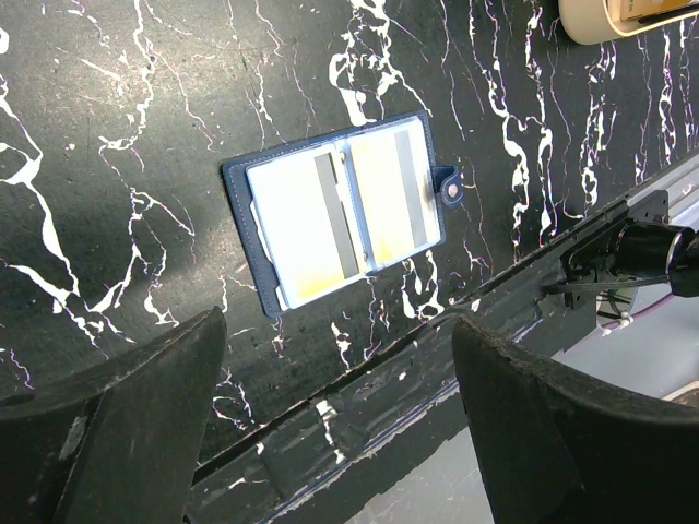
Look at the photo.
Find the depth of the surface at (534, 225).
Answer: About 40.7cm.
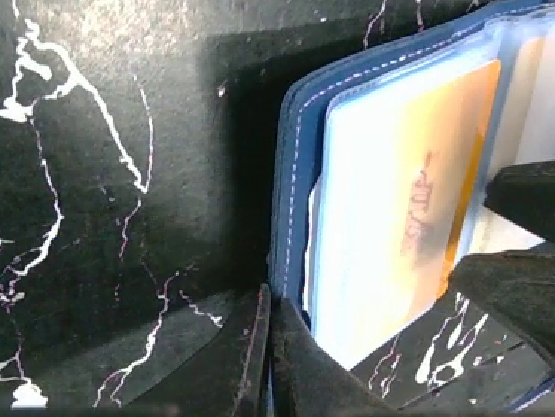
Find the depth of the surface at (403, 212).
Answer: About 15.6cm.
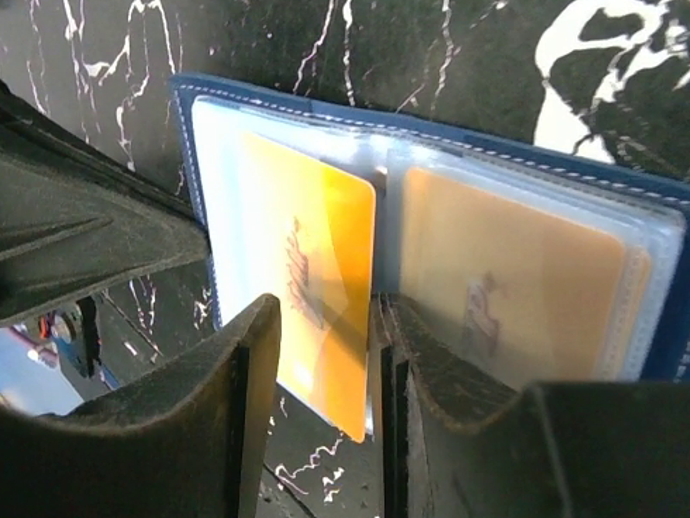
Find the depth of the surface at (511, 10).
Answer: About 10.7cm.
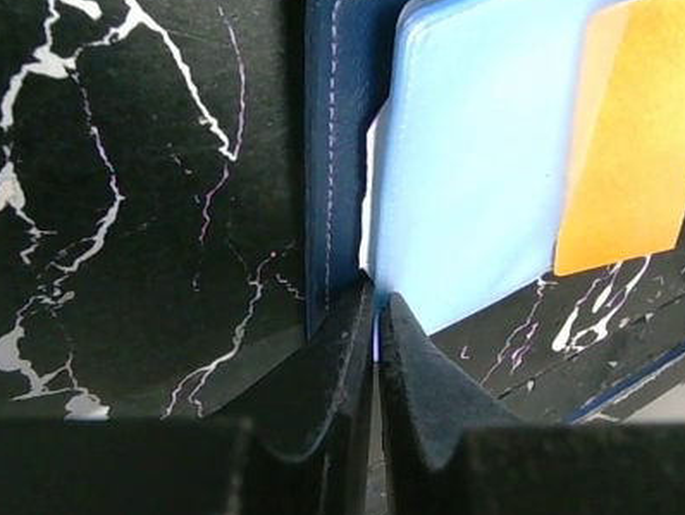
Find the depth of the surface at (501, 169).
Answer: About 13.1cm.
